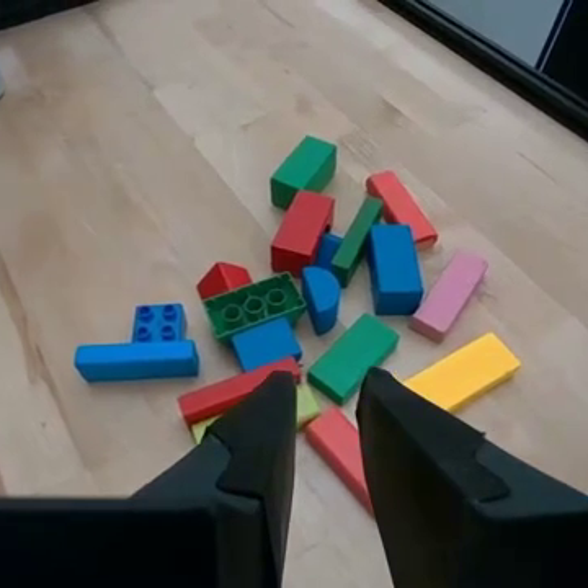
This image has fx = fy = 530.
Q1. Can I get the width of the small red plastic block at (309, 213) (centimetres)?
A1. 3.1 cm.

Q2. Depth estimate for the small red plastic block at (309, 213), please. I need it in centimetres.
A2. 39.5 cm.

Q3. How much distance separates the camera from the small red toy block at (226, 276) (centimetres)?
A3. 37.6 cm.

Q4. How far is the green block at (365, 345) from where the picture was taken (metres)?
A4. 0.348 m.

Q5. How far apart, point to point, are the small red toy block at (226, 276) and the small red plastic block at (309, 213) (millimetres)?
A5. 79 mm.

